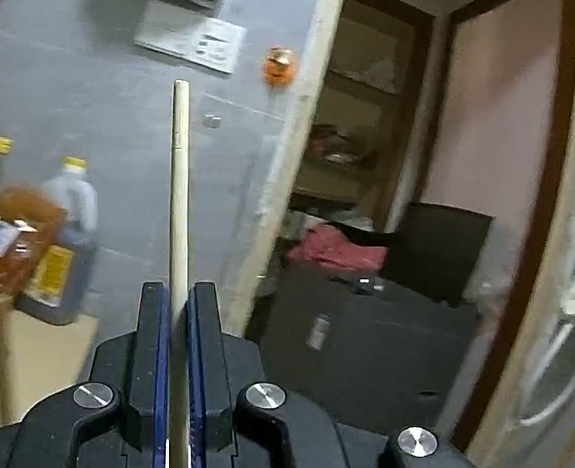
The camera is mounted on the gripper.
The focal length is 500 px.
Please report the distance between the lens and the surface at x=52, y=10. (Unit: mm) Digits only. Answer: 706
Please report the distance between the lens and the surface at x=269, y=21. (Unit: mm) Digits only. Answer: 809
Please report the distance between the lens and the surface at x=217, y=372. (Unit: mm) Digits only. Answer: 89
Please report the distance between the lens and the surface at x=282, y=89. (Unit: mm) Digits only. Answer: 832
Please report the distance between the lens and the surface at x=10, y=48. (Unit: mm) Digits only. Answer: 696
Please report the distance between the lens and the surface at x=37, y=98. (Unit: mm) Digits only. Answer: 721
